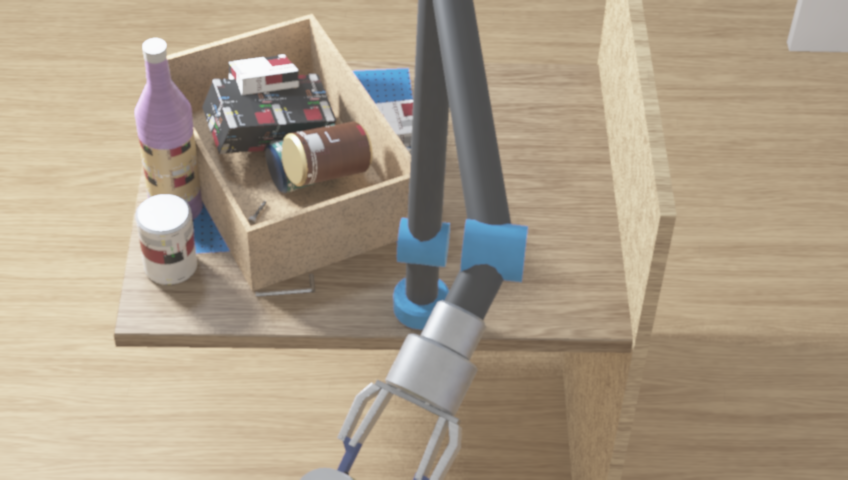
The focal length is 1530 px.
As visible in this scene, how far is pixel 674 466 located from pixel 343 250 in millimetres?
925

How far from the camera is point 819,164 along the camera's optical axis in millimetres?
3297

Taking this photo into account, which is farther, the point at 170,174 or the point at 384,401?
the point at 170,174

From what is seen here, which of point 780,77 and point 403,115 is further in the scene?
point 780,77

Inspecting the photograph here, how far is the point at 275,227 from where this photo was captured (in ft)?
6.69

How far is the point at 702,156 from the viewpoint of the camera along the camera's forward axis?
3305mm

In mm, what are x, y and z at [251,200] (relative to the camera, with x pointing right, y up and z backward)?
(-251, 57, -2220)

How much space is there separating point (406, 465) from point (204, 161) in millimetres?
851

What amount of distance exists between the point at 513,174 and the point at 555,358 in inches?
28.67

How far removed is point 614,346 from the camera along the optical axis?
207.5 cm

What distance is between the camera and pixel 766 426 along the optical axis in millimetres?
2821

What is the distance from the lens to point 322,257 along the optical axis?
2.13 metres

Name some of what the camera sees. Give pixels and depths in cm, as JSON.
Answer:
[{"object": "box", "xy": [264, 114], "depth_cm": 220.8}, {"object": "hex key", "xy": [290, 290], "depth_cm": 210.2}]

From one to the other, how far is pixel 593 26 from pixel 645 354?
1662 mm

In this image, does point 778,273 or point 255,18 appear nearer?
point 778,273

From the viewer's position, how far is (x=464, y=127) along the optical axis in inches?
62.49

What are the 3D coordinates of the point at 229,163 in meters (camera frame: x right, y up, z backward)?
(-0.289, 0.114, -2.271)

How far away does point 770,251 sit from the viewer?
10.235ft
